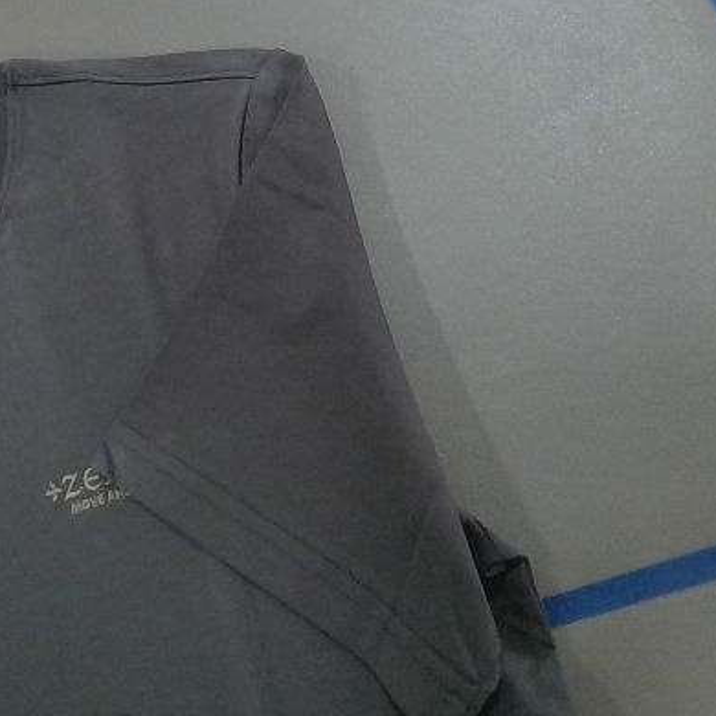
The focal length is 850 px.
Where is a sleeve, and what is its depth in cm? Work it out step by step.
Location: (270, 436)
Endpoints: (105, 472), (403, 373)
Apparent size = √((403 − 105)² + (472 − 373)²) = 314 px
Physical size ≈ 12.9 cm
Depth = focal length × physical size ÷ apparent size = 850 × 12.9 ÷ 314 = 34.9 cm
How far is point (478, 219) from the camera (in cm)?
32.9
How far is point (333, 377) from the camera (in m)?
0.330
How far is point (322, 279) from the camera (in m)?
0.340
